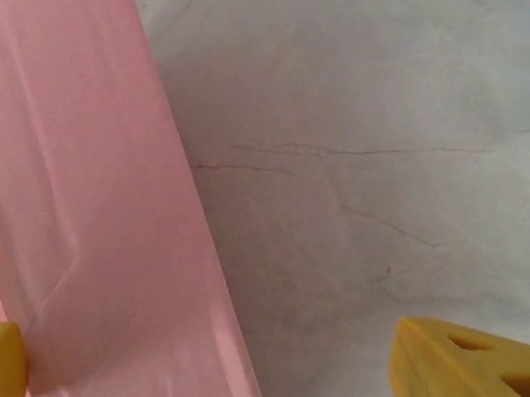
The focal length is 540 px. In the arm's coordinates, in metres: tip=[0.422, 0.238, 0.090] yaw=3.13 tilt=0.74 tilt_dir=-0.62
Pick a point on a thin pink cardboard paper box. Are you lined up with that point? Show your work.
Thin pink cardboard paper box: pixel (102, 252)
Spot straight below the gripper: (206, 351)
Error right in the picture: about -0.017 m
Error up in the picture: about 0.016 m
Picture right, in the arm's axes = (cos(yaw), sin(yaw)) = (cos(3.13), sin(3.13)) = (-1.000, 0.012)
Picture up, in the arm's axes = (-sin(yaw), cos(yaw)) = (-0.012, -1.000)
Move = error right * picture right + error up * picture up = -0.017 * (-1.000, 0.012) + 0.016 * (-0.012, -1.000) = (0.017, -0.016) m
New position = tip + move = (0.422, 0.238) + (0.017, -0.016) = (0.439, 0.222) m
Length of the move = sqrt(0.017^2 + (-0.016)^2) = 0.023 m
Lined up (within 0.02 m)? 0.023 >= 0.02, so no
